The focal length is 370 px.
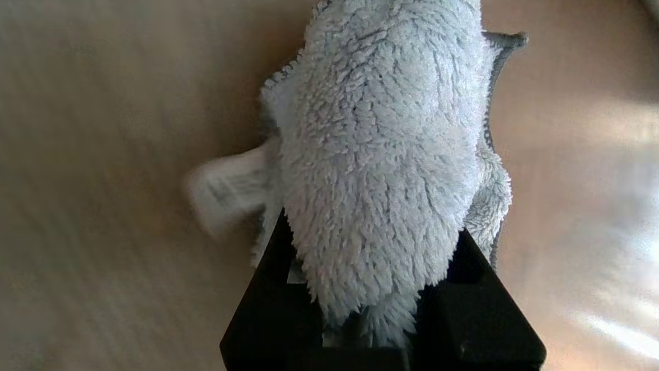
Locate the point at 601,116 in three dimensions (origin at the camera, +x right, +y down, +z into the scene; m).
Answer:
(0.202, -0.051, 0.270)

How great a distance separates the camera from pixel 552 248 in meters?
0.30

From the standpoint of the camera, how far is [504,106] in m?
0.20

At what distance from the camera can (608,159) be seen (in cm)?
30.2

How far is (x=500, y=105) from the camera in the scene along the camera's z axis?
0.20 meters

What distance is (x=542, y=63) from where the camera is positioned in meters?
0.21

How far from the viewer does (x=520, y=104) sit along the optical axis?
0.677ft

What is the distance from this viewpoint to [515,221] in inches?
10.08

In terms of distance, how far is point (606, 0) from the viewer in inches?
8.98

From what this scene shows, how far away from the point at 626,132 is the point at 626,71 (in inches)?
2.34

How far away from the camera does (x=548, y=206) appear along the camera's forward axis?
272 millimetres

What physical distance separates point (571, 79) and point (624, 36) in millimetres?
67

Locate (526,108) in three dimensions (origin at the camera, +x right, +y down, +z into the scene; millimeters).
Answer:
(114, -44, 210)

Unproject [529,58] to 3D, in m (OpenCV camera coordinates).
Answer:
(0.109, -0.070, 0.199)
